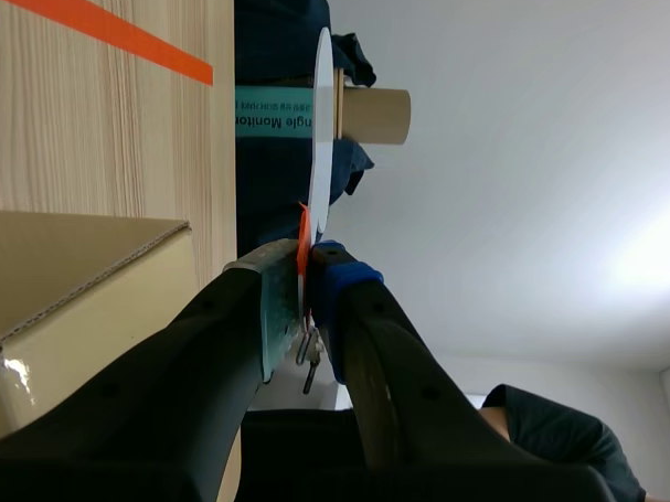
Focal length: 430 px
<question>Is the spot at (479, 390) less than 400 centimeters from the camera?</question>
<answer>yes</answer>
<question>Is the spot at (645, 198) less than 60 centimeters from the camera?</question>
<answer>no</answer>
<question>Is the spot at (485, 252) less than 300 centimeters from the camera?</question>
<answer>yes</answer>
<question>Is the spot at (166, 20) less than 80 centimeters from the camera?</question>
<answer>yes</answer>
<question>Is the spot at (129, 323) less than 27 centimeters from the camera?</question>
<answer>yes</answer>
